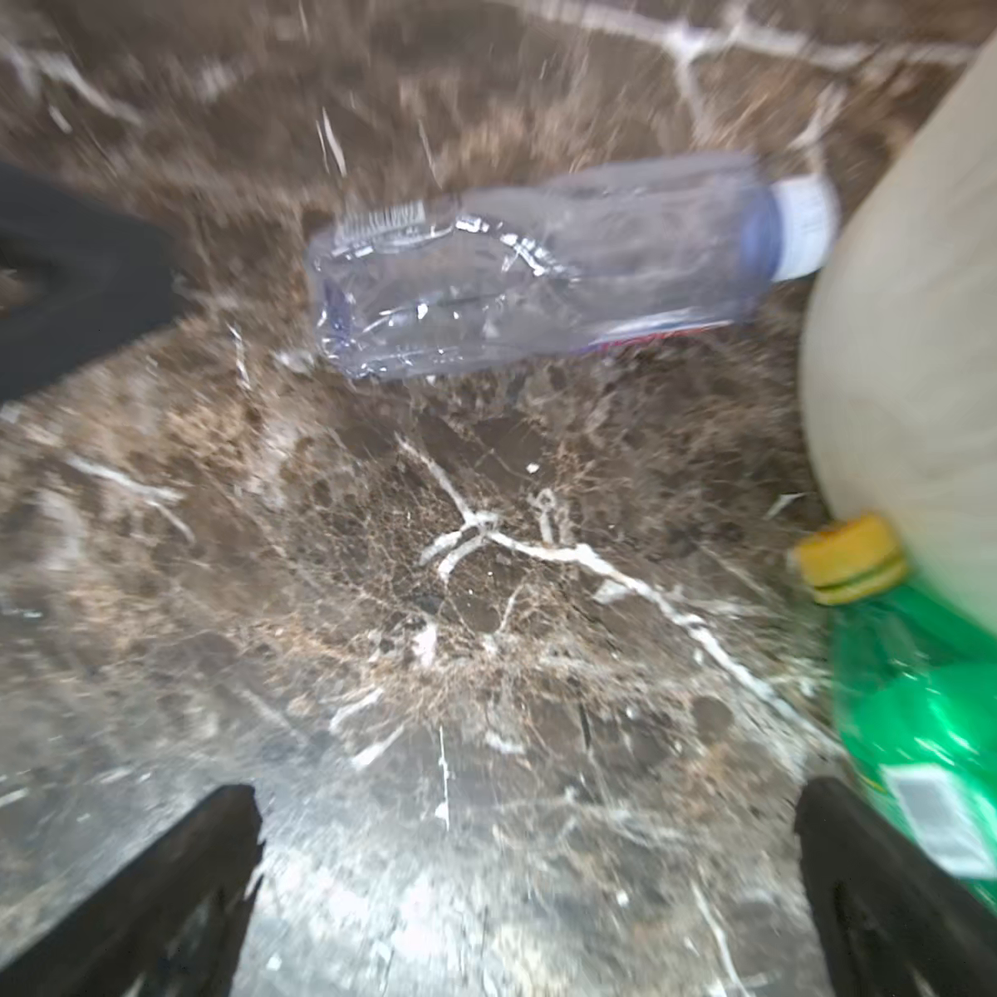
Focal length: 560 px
how much to nudge the hand left or right for the yellow cap at [852, 558]
Answer in centimetres. Number only. Positive means right. 10.7
How far must I translate sideways so my jaws align with the green bottle at [974, 773] (centimetres)? Number only. Count right as positive. 12.8
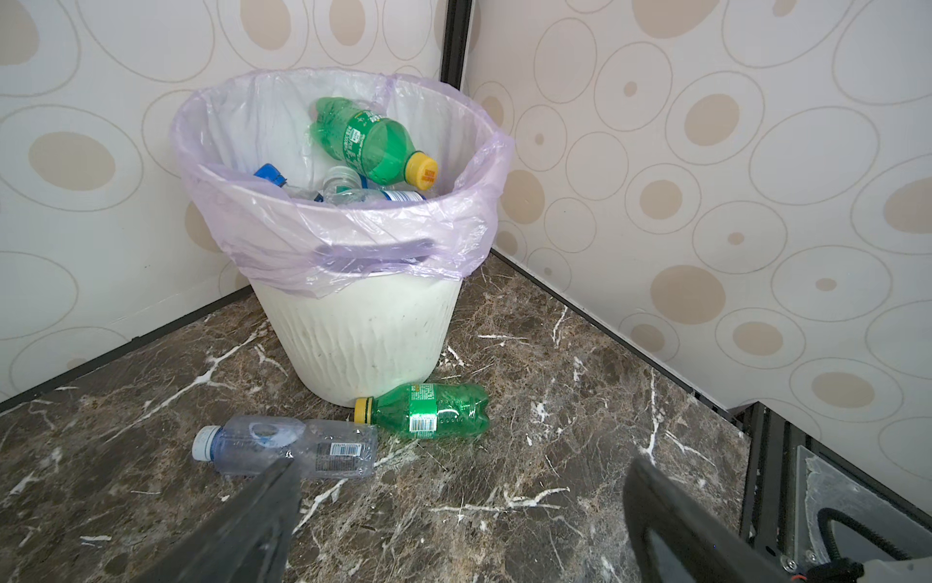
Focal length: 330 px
how much to nudge the hand left or right for the green bottle at [425, 411]
Answer in centimetres. Number only. Use signs: + is right. -3.9
How far must I translate sideways so my jaws align with the lilac bag at [302, 246] (centimetres)? Number only. Positive means right. -10.0
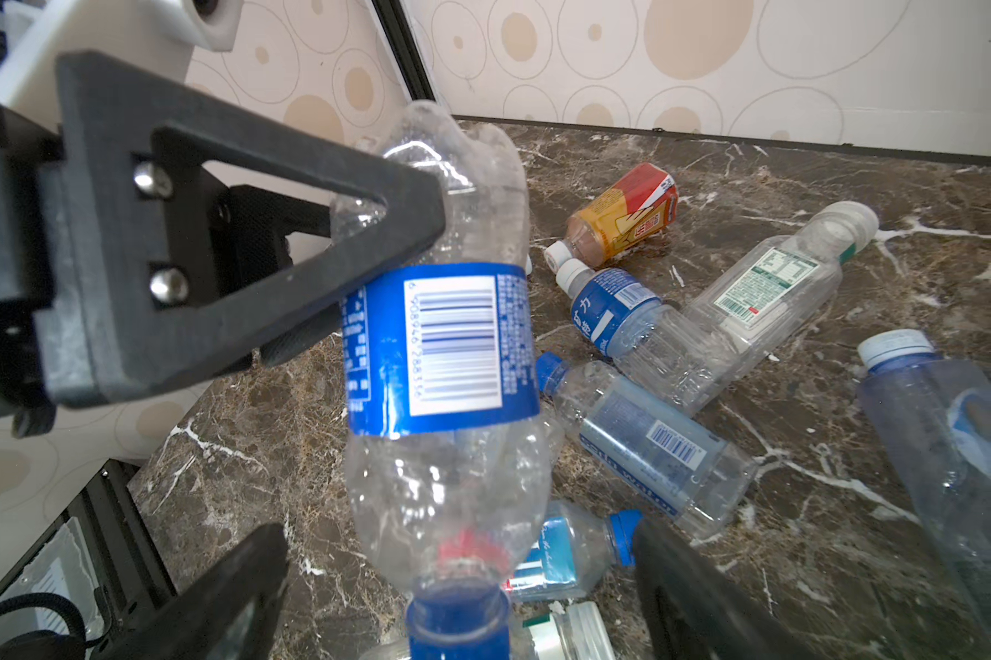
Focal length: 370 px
how much to nudge the hand left or right for the green-white label at [775, 274]
Answer in centimetres. Number only. Positive means right. 23.8
